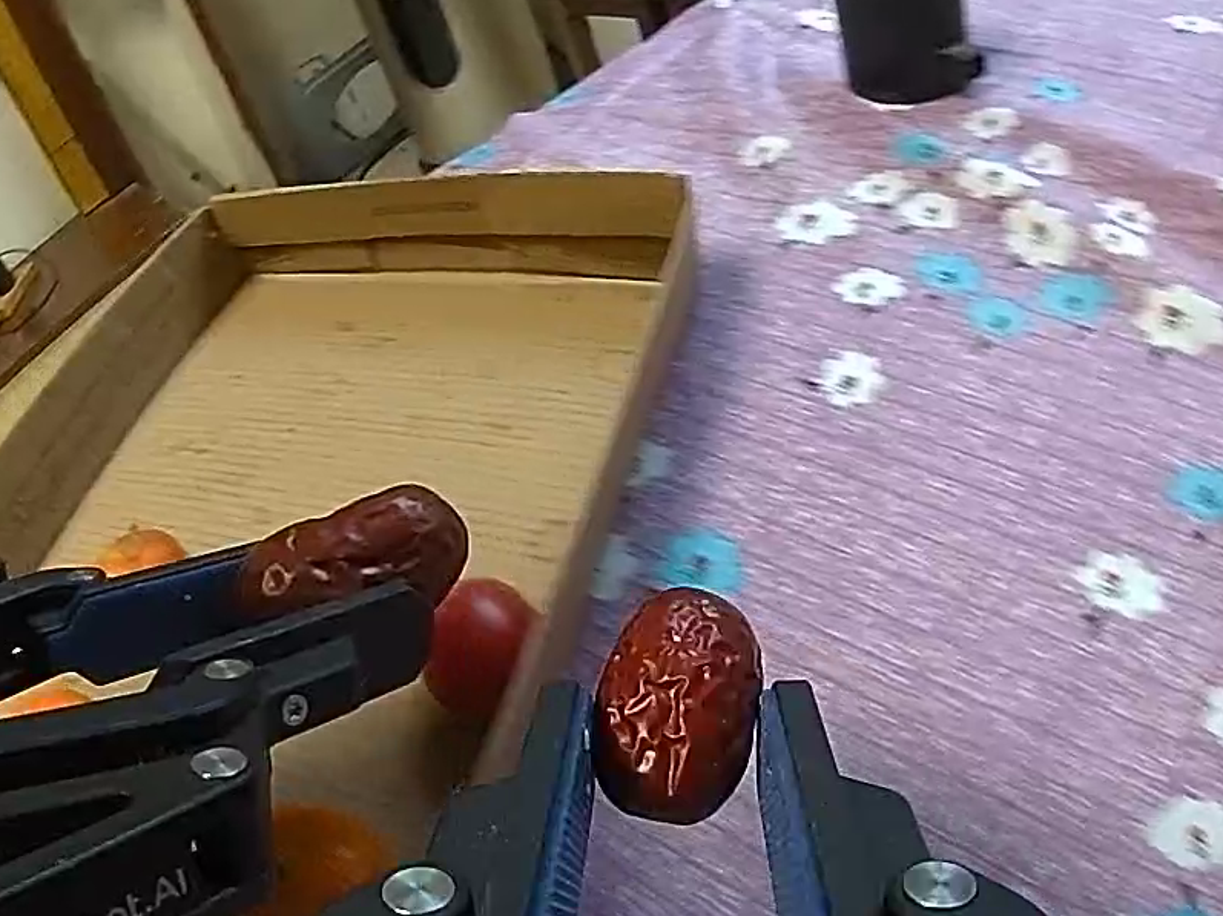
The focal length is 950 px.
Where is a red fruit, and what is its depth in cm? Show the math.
Pixel: (476, 631)
Opposite edges: (444, 708), (501, 582)
Size in pixels = √((501 - 444)² + (708 - 582)²) = 138 px
Real size ≈ 3.1 cm
Depth = focal length · real size / size in pixels = 950 · 3.1 / 138 = 21.3 cm
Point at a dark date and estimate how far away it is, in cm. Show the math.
Pixel: (682, 680)
Opposite edges: (658, 821), (694, 589)
Size in pixels = √((694 - 658)² + (821 - 589)²) = 235 px
Real size ≈ 3.1 cm
Depth = focal length · real size / size in pixels = 950 · 3.1 / 235 = 12.5 cm
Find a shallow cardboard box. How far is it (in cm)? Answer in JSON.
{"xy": [315, 347], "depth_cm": 31.8}
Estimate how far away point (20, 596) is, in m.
0.142
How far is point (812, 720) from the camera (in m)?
0.110
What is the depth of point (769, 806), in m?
0.109
